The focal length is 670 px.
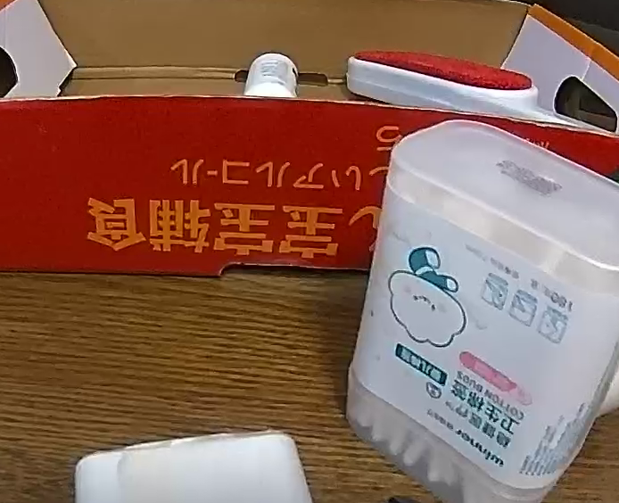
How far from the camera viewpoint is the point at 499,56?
1.382 ft

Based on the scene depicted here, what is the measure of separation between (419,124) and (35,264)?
0.142 m

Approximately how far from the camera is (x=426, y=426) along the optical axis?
0.524ft

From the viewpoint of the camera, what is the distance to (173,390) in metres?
0.190

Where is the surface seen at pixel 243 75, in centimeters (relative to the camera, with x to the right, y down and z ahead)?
(-3.9, -11.4, 42.1)

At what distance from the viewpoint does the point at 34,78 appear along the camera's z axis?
13.55 inches

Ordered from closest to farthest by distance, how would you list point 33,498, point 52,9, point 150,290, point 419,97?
1. point 33,498
2. point 150,290
3. point 419,97
4. point 52,9

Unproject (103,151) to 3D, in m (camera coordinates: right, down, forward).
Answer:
(-0.064, -0.033, 0.201)

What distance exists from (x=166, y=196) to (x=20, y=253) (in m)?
0.060

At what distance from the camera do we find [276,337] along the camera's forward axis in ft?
0.702

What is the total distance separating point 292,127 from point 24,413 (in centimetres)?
11.7

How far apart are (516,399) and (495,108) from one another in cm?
19.5

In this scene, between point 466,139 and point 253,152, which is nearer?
point 466,139

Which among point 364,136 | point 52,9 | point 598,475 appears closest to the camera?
point 598,475

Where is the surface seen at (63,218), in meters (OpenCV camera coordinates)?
(-0.083, -0.013, 0.215)

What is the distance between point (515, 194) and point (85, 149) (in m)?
0.132

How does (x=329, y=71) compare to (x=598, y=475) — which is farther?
(x=329, y=71)

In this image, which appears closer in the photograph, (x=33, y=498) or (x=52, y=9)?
(x=33, y=498)

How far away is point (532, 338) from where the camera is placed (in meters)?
0.130

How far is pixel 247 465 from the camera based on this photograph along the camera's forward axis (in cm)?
13.3

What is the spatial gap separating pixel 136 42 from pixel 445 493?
0.342m

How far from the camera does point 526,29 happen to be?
1.317ft

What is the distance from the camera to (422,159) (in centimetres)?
14.3
